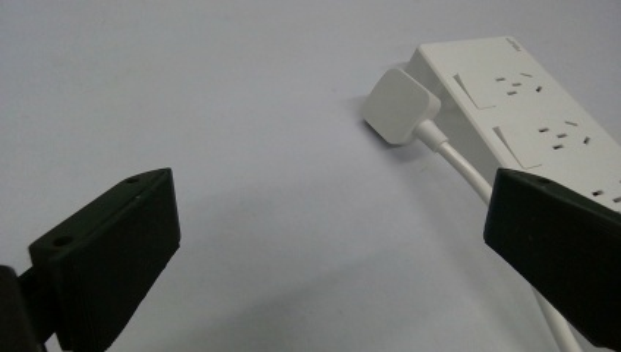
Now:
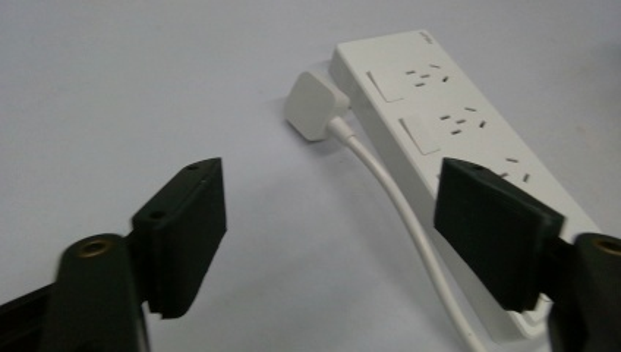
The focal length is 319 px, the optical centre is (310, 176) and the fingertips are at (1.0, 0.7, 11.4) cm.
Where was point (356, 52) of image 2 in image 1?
[440, 54]
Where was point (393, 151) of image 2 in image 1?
[485, 163]
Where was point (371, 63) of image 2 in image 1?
[457, 67]
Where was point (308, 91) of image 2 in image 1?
[394, 91]
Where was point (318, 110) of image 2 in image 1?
[406, 112]
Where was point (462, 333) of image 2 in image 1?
out of view
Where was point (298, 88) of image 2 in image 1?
[381, 87]
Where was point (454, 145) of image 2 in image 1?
[558, 161]
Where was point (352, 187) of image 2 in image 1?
[437, 199]
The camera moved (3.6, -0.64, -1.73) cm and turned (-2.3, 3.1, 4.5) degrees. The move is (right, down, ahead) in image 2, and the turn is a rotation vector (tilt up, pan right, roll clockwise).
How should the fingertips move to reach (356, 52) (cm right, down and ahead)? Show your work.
Match in image 1: (440, 54)
Lens distortion: small
Corrected for the turn = (440, 54) rotated by (2.3, -3.1, -4.5) degrees = (412, 32)
Shift in x = 412 - 356 = 56 px
Pixels from centre = 412 - 310 = 102 px
Depth = (focal length * move right - pixels from centre * move ahead) / shift = (319 * 3.6 - 102 * (-1.73)) / 56 = (1148.4 - (-176.46)) / 56 = 1324.86 / 56 = 23.7 cm
Right of the camera = (x - centre x) * depth / focal length = (356 - 310) * 23.7 / 319 = 3.4 cm
Down from the camera = (y - centre y) * depth / focal length = (52 - 176) * 23.7 / 319 = -9.2 cm
From the fingertips = (right, down, depth) - fingertips = (3.4, -9.2, 23.7) - (1.0, 0.7, 11.4) = (2.4, -9.9, 12.3) cm
Between the fingers? no
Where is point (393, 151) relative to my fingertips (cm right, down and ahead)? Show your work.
Match in image 1: (485, 163)
Lens distortion: small
Corrected for the turn = (485, 163) rotated by (2.3, -3.1, -4.5) degrees = (462, 138)
Shift in x = 462 - 393 = 69 px
Pixels from centre = 462 - 310 = 152 px
Depth = (focal length * move right - pixels from centre * move ahead) / shift = (319 * 3.6 - 152 * (-1.73)) / 69 = (1148.4 - (-262.96)) / 69 = 1411.36 / 69 = 20.5 cm
Right of the camera = (x - centre x) * depth / focal length = (393 - 310) * 20.5 / 319 = 5.3 cm
Down from the camera = (y - centre y) * depth / focal length = (151 - 176) * 20.5 / 319 = -1.6 cm
From the fingertips = (right, down, depth) - fingertips = (5.3, -1.6, 20.5) - (1.0, 0.7, 11.4) = (4.3, -2.3, 9.1) cm
Between the fingers? no
